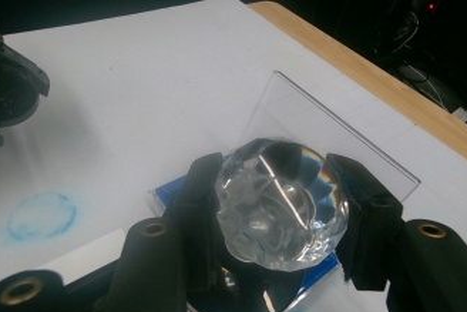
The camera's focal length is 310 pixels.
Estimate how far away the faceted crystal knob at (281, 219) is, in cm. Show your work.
Actual size ~ 3.5 cm
Edges: (281, 140), (281, 269)
Apparent size = 269 - 140 = 129 px
Distance = focal length * actual size / apparent size = 310 * 3.5 / 129 = 8.4 cm
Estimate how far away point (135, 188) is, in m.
0.270
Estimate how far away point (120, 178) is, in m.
0.275
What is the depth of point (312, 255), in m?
0.080
